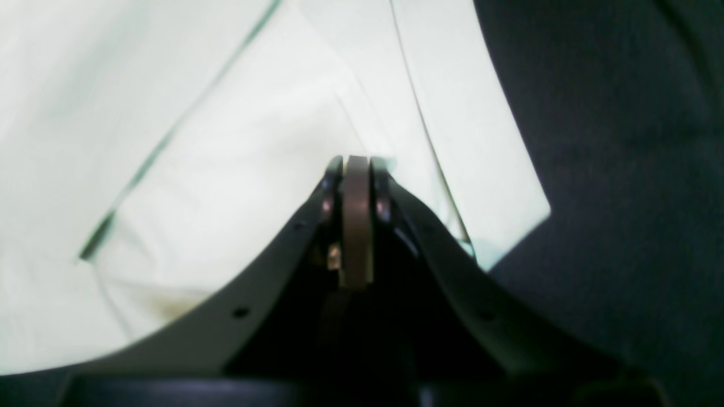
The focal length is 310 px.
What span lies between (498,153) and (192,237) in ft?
0.515

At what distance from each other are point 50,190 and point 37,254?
0.116 feet

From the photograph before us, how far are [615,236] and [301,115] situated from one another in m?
0.158

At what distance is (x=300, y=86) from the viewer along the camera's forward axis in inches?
6.10

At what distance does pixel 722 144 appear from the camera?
138 mm

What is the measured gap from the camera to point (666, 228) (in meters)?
0.139

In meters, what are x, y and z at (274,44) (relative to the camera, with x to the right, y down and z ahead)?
(-0.045, -0.081, 0.156)

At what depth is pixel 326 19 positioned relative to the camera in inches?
6.08

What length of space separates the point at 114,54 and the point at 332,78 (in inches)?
4.73

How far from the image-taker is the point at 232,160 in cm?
15.7

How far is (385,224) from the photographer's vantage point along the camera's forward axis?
0.092 metres

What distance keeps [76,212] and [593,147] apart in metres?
0.263

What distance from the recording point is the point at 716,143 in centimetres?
13.8

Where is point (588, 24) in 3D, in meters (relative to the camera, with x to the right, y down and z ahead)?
(0.106, -0.084, 0.144)

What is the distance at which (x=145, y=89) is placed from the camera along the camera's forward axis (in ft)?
0.532

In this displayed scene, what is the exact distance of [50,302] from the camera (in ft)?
0.539

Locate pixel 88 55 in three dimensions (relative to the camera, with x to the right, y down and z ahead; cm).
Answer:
(-14.9, -8.1, 16.6)

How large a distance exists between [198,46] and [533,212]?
18.7 centimetres
